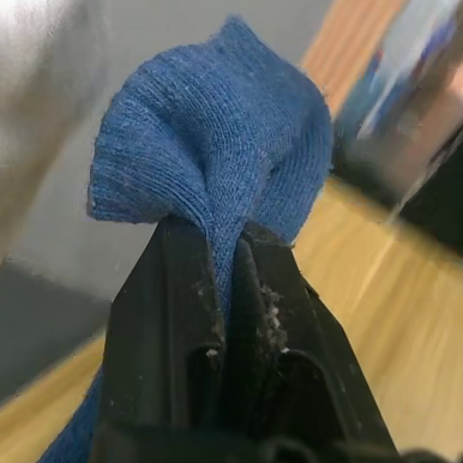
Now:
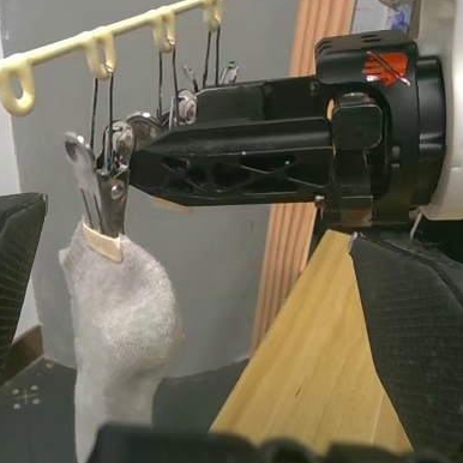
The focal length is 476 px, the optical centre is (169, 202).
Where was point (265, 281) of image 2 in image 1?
hidden
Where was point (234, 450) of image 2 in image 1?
on the gripper
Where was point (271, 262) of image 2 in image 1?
hidden
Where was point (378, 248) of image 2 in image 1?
on the gripper
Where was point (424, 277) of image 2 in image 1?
on the gripper
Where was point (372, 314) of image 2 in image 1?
on the gripper
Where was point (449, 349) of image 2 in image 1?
on the gripper
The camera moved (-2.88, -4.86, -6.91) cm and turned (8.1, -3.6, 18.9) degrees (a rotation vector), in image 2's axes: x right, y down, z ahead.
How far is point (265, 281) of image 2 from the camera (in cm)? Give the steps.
In image 1: hidden, so can't triangulate
Depth by eye ~ 76.5 cm
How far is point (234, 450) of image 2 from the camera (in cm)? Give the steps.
In image 1: it moves with the camera, so can't triangulate
Depth by eye ~ 5.5 cm
